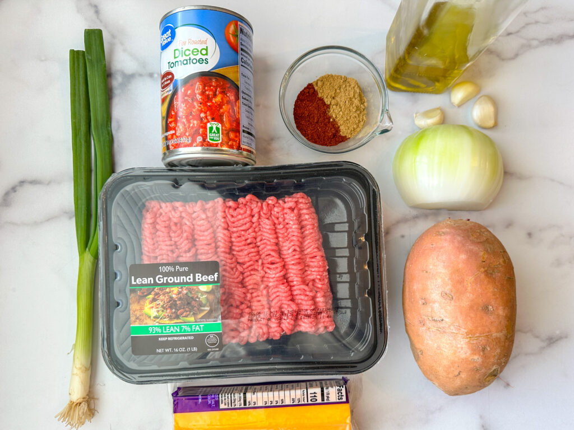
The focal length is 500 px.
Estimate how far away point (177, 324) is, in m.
0.344
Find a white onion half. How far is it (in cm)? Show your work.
Position in the image: (448, 169)
Edges: (392, 167), (503, 170)
Apparent size = √((503 − 392)² + (170 − 167)²) = 111 px
Actual size ≈ 8.4 cm
Distance from the camera = focal length × actual size / apparent size = 500 × 8.4 / 111 = 37.8 cm
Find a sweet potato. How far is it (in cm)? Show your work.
Position in the image: (459, 305)
Edges: (456, 220), (464, 392)
Apparent size = √((464 − 456)² + (392 − 220)²) = 172 px
Actual size ≈ 12.1 cm
Distance from the camera = focal length × actual size / apparent size = 500 × 12.1 / 172 = 35.2 cm
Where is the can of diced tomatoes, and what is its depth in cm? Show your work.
Position in the image: (207, 88)
Edges: (204, 5), (210, 165)
Apparent size = √((210 − 204)² + (165 − 5)²) = 160 px
Actual size ≈ 11.0 cm
Distance from the camera = focal length × actual size / apparent size = 500 × 11.0 / 160 = 34.4 cm
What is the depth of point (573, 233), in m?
0.419
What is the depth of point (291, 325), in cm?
35.4
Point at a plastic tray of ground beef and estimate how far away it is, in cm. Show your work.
Position in the image: (251, 269)
Edges: (102, 279), (382, 265)
Apparent size = √((382 − 102)² + (279 − 265)²) = 280 px
Actual size ≈ 19.9 cm
Distance from the camera = focal length × actual size / apparent size = 500 × 19.9 / 280 = 35.5 cm
